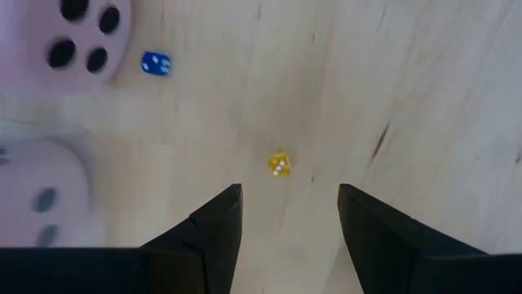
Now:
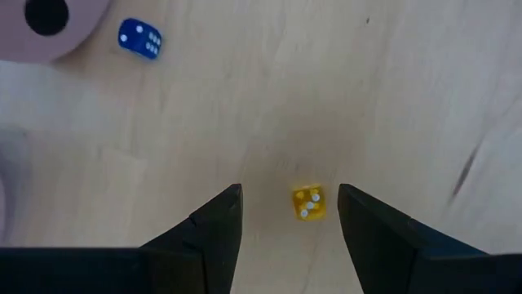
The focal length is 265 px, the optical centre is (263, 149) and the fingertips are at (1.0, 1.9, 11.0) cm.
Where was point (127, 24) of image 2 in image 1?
[146, 57]
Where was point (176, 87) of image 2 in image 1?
[185, 94]
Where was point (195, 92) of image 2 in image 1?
[198, 97]
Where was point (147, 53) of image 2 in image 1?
[162, 74]
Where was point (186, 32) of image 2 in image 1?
[186, 54]
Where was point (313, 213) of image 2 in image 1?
[281, 172]
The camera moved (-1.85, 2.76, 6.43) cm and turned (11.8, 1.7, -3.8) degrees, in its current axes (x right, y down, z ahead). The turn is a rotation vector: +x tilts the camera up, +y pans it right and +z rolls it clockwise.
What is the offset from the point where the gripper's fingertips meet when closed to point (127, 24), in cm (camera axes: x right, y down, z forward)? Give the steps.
Match in image 1: (146, 57)
Lens distortion: small
With the camera's turn undone = (146, 57) rotated by (-11.8, -1.7, 3.8) degrees = (147, 107)
Disparity in y = 107 − 24 = 83 px
Pixels from centre = 107 − 149 = -42 px
Depth = (focal length × move down − pixels from centre × move ahead) / disparity = (265 × 2.76 − (-42) × 6.43) / 83 = (731.4 − (-270.06)) / 83 = 1001.46 / 83 = 12.1 cm
Right of the camera = (x − centre x) × depth / focal length = (127 − 263) × 12.1 / 265 = -6.2 cm
Down from the camera = (y − centre y) × depth / focal length = (24 − 149) × 12.1 / 265 = -5.7 cm
Offset = (right, down, depth) − fingertips = (-6.2, -5.7, 12.1) − (1.0, 1.9, 11.0) = (-7.2, -7.6, 1.1) cm
If I closed now, would that point be between the fingertips? no
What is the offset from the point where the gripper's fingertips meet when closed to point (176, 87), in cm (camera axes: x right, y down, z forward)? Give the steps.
Match in image 1: (185, 94)
Lens distortion: small
With the camera's turn undone = (185, 94) rotated by (-11.8, -1.7, 3.8) degrees = (180, 144)
Disparity in y = 144 − 87 = 57 px
Pixels from centre = 144 − 149 = -5 px
Depth = (focal length × move down − pixels from centre × move ahead) / disparity = (265 × 2.76 − (-5) × 6.43) / 57 = (731.4 − (-32.15)) / 57 = 763.55 / 57 = 13.4 cm
Right of the camera = (x − centre x) × depth / focal length = (176 − 263) × 13.4 / 265 = -4.4 cm
Down from the camera = (y − centre y) × depth / focal length = (87 − 149) × 13.4 / 265 = -3.1 cm
Offset = (right, down, depth) − fingertips = (-4.4, -3.1, 13.4) − (1.0, 1.9, 11.0) = (-5.4, -5.0, 2.4) cm
If I closed now, would that point be between the fingertips? no
